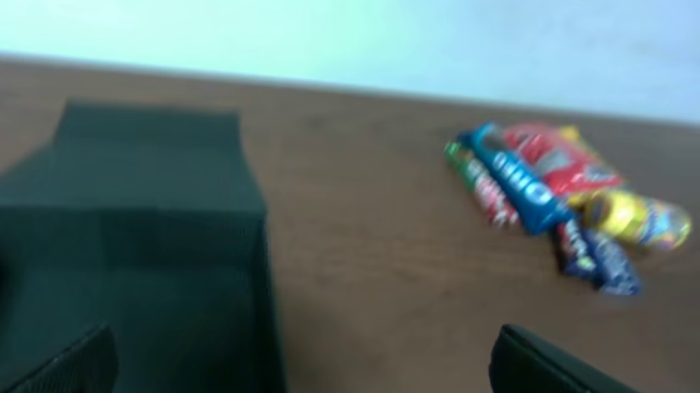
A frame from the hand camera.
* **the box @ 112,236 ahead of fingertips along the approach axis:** 18.9 centimeters
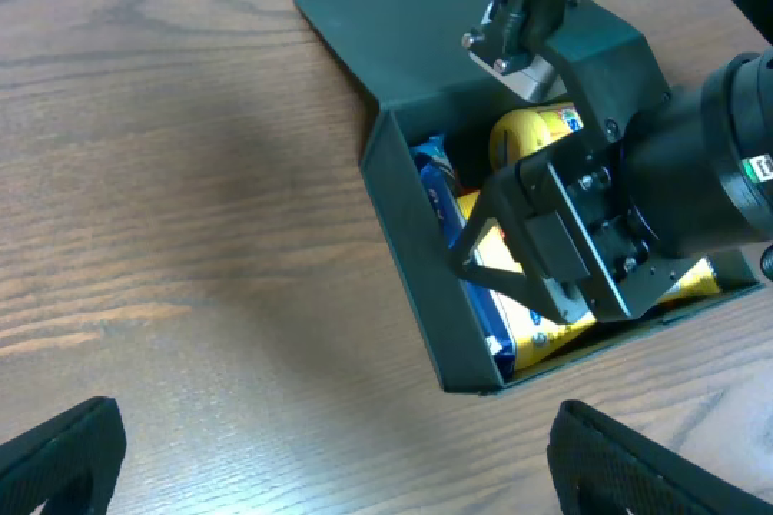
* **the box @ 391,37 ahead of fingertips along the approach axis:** 31.4 centimeters
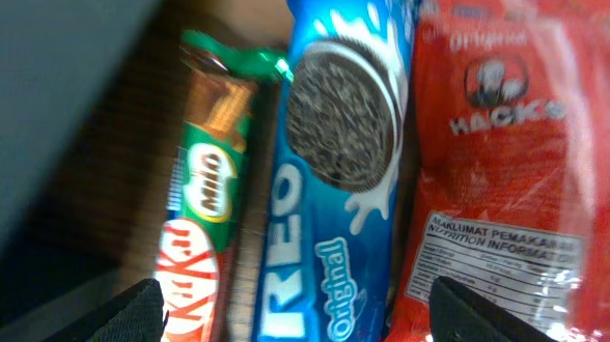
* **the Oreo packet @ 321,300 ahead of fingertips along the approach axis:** 0.7 centimeters
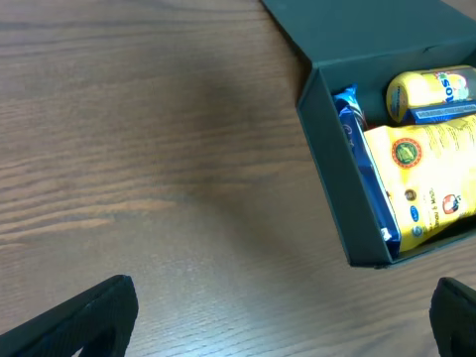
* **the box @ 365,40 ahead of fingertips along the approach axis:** 27.3 centimeters
